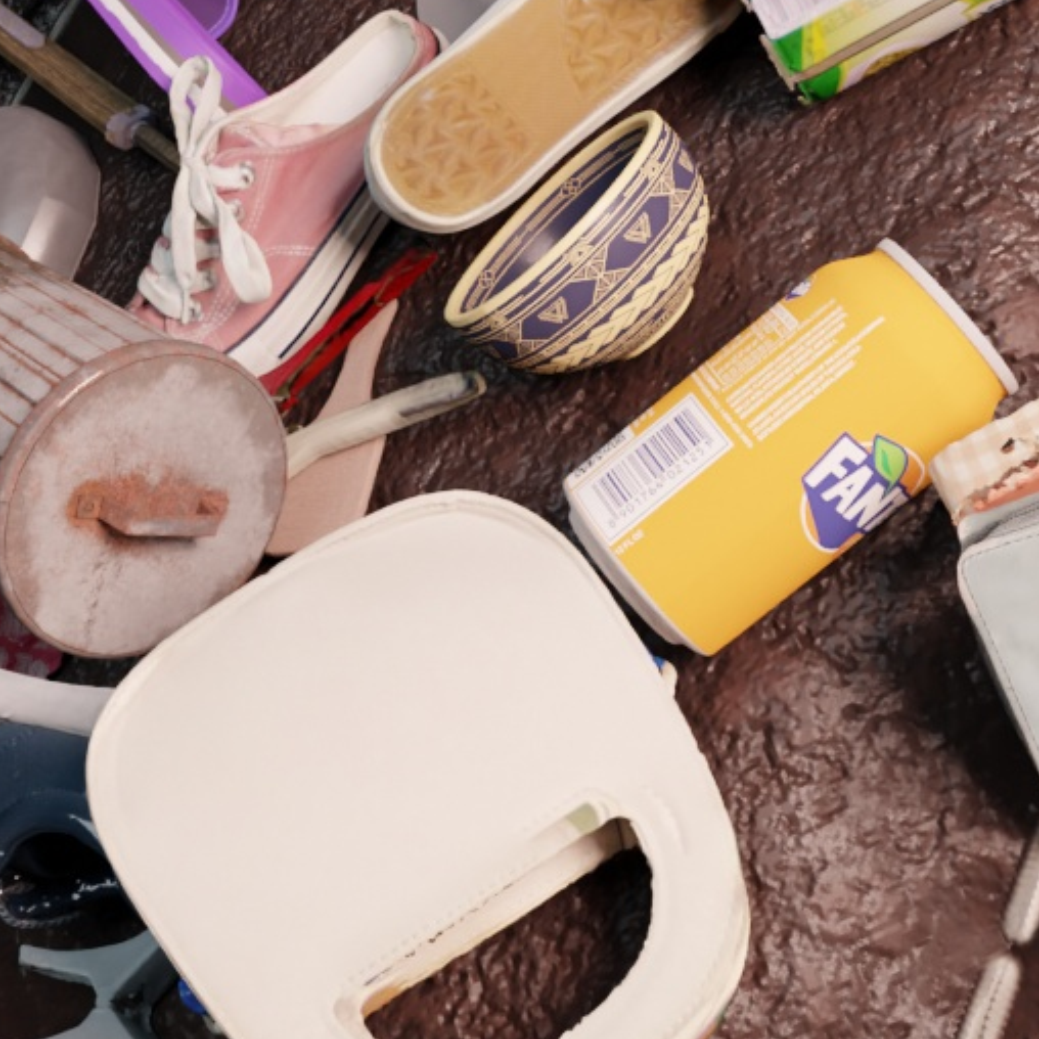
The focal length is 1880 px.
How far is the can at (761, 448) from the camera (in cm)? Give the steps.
Edges: (613, 588), (958, 305)
True size ≈ 15.2 cm
Apparent size = sqrt((958 - 613)^2 + (588 - 305)^2) = 446 px
Depth = focal length * true size / apparent size = 1880 * 15.2 / 446 = 64.1 cm
